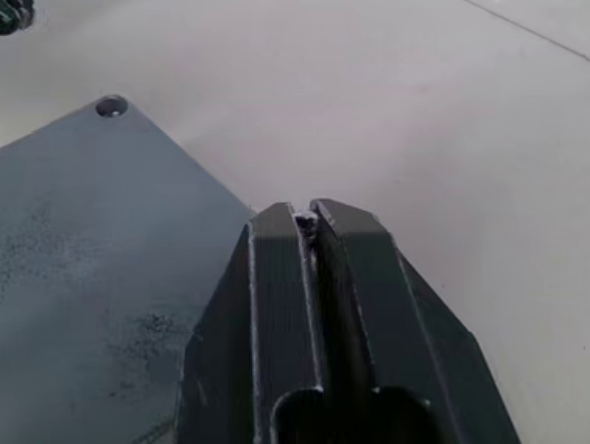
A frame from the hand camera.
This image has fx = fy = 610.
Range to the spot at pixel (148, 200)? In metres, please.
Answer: 0.126 m.
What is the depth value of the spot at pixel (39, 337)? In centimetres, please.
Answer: 10.4 cm.
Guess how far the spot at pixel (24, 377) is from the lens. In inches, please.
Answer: 3.9 in.
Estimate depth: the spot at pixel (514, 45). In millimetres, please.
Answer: 232 mm.
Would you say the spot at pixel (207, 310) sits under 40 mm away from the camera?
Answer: No.
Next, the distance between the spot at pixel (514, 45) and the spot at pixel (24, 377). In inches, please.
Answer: 8.1 in.
